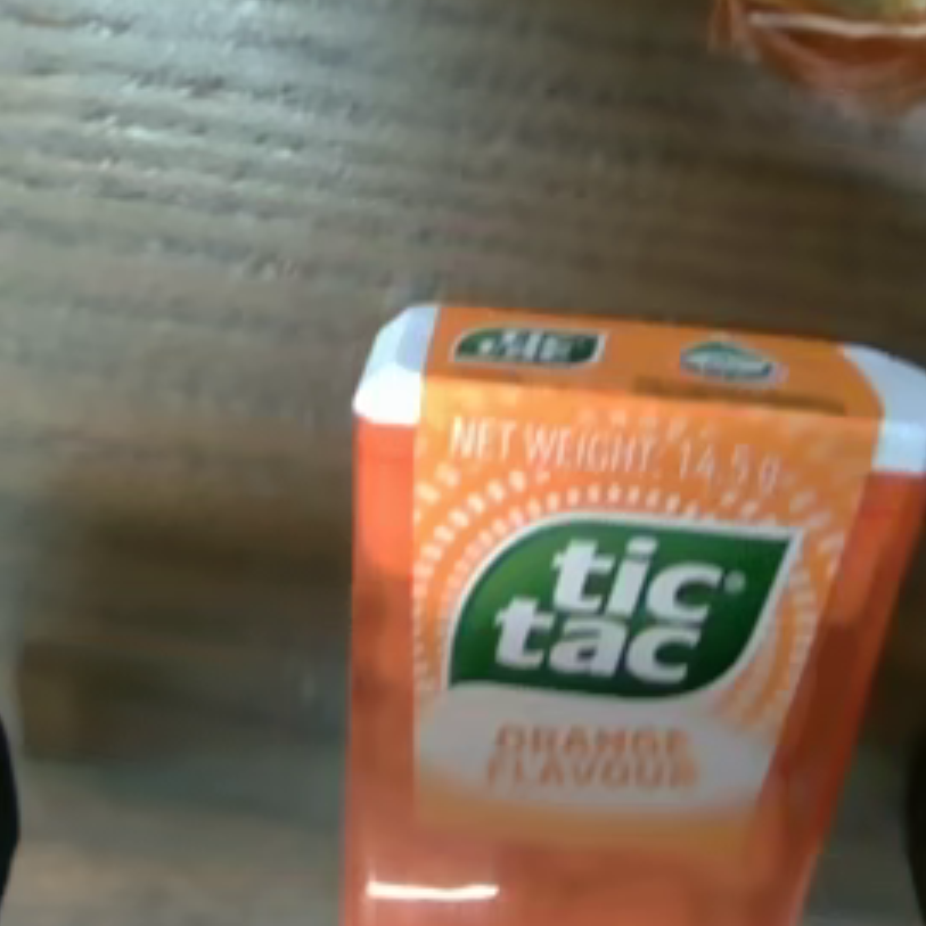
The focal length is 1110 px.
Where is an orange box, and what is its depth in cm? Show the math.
Position in the image: (647, 483)
Edge pixels: (353, 647), (872, 661)
Span in pixels = sqrt((872 - 353)^2 + (661 - 647)^2) = 519 px
Physical span: about 3.6 cm
Depth = focal length * physical span / span in pixels = 1110 * 3.6 / 519 = 7.7 cm
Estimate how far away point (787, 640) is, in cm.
7.6
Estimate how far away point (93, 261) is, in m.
0.081
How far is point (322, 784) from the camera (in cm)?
9.9
